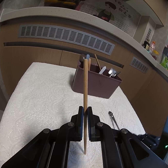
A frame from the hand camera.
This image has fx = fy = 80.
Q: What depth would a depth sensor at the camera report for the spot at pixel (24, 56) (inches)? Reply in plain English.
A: The spot at pixel (24, 56) is at a depth of 14.5 inches.
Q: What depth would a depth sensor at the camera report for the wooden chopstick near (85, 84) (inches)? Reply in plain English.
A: The wooden chopstick near (85, 84) is at a depth of 4.0 inches.
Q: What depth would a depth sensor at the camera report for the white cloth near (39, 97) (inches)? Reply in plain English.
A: The white cloth near (39, 97) is at a depth of 9.2 inches.
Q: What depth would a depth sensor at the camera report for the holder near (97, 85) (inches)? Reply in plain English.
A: The holder near (97, 85) is at a depth of 11.8 inches.
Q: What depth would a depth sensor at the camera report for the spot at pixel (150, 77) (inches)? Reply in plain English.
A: The spot at pixel (150, 77) is at a depth of 24.5 inches.
